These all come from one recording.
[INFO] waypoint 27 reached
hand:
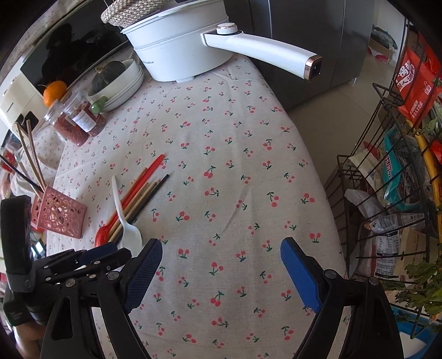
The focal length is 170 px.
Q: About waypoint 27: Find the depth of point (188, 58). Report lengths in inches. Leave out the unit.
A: 9.8
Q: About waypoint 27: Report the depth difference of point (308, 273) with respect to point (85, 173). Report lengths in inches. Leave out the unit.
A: -8.1
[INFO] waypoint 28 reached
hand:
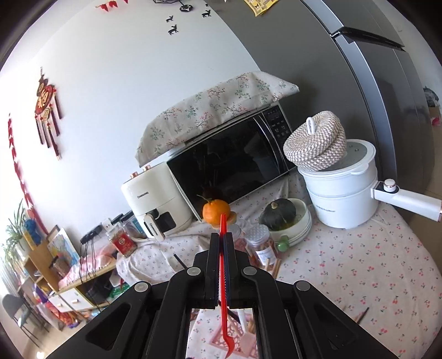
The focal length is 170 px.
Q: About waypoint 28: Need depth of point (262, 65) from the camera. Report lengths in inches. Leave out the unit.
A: 27.0
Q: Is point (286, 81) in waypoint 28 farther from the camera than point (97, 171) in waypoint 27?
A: yes
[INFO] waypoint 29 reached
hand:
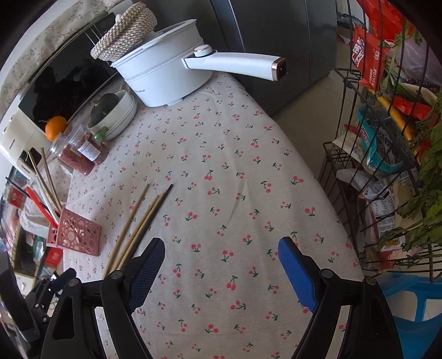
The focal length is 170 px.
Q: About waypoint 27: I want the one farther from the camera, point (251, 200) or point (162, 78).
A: point (162, 78)
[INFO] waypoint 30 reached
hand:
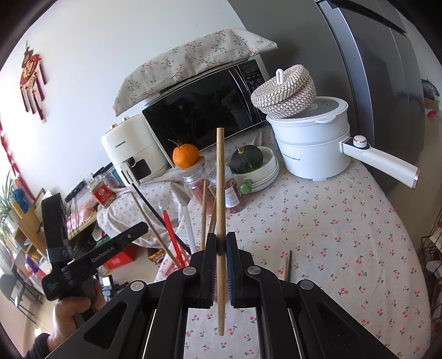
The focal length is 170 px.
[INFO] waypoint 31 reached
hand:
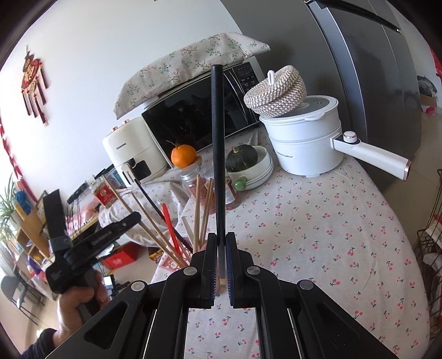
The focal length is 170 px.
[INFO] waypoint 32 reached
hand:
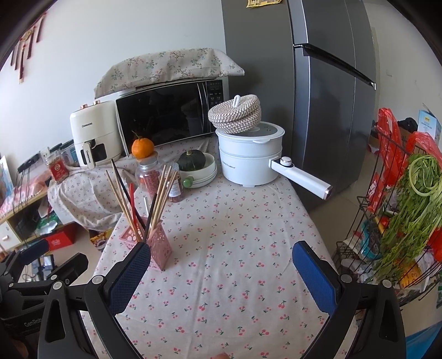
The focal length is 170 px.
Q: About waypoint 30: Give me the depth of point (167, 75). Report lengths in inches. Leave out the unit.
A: 17.0
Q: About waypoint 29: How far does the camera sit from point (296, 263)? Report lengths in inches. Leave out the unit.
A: 3.3
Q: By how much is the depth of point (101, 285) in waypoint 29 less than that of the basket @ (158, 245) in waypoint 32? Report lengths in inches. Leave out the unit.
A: 10.7
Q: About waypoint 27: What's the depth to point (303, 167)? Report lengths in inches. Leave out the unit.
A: 7.7
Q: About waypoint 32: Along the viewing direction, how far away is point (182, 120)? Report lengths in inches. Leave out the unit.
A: 25.7
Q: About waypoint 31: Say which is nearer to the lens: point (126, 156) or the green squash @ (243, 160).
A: green squash @ (243, 160)
